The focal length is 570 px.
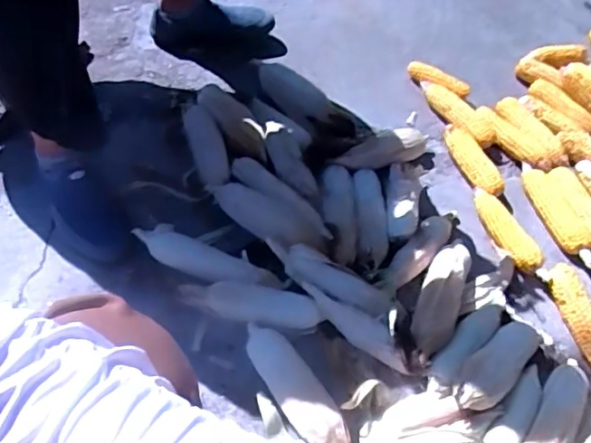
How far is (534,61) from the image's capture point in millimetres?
1344

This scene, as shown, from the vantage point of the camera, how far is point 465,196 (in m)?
1.092

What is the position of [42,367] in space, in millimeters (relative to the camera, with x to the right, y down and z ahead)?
(-115, 66, 252)

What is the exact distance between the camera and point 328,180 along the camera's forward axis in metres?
1.019

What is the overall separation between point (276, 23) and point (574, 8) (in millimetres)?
844

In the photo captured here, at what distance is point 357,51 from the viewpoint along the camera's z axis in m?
1.311

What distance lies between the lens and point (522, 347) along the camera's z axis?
858 mm

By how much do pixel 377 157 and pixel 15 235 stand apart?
2.099ft

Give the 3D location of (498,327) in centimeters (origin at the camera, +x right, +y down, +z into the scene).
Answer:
(30.7, 16.1, 88.6)

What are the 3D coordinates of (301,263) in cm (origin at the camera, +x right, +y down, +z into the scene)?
(0.9, 6.4, 86.4)

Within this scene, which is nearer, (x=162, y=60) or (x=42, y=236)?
(x=42, y=236)

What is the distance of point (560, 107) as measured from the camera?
1240 millimetres

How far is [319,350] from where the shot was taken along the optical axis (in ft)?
2.783

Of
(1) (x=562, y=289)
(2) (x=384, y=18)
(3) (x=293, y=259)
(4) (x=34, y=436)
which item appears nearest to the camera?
(4) (x=34, y=436)

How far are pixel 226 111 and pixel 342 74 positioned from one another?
317mm

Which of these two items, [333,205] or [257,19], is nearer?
[333,205]

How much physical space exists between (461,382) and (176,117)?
0.684 metres

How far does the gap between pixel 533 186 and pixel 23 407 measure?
1054 millimetres

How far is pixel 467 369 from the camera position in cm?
80.3

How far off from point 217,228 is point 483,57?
2.787 feet

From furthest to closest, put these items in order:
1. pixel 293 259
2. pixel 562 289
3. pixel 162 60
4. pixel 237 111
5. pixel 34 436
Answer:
pixel 162 60, pixel 237 111, pixel 562 289, pixel 293 259, pixel 34 436

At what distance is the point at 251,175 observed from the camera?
98.6cm

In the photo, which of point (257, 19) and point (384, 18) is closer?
point (257, 19)
